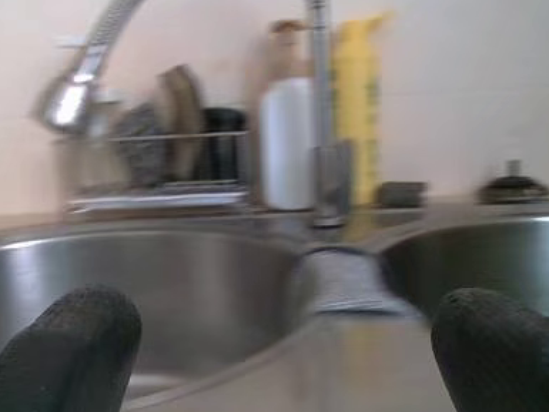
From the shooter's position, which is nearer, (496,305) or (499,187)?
(496,305)

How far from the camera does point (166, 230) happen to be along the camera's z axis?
0.582m

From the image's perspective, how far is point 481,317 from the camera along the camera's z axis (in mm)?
90

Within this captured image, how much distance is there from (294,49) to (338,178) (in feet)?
0.505

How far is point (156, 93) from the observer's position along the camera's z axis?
633 mm

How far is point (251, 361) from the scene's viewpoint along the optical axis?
27.6 centimetres

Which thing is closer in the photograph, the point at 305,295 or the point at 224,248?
the point at 305,295

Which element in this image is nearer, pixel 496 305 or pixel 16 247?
pixel 496 305

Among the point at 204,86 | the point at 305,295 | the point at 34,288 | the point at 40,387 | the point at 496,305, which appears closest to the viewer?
the point at 40,387

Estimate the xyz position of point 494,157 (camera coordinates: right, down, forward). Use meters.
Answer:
(0.242, -0.053, 0.656)

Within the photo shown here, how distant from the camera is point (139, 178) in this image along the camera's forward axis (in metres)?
0.613

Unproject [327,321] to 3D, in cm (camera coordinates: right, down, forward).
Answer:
(2.9, 6.5, 32.4)

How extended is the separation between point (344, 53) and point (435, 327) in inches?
20.90

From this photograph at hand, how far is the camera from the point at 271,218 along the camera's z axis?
596mm

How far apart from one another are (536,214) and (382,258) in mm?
198

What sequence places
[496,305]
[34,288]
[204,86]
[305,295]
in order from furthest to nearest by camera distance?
[204,86] → [34,288] → [305,295] → [496,305]

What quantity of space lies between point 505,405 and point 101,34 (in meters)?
0.413

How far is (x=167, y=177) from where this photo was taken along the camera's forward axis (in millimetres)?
610

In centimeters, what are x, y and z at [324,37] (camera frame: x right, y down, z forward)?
(4.3, -14.8, 52.7)

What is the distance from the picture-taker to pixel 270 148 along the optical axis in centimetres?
60.2

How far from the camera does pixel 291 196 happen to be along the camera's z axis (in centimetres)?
60.7

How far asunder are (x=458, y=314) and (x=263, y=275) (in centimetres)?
42.9
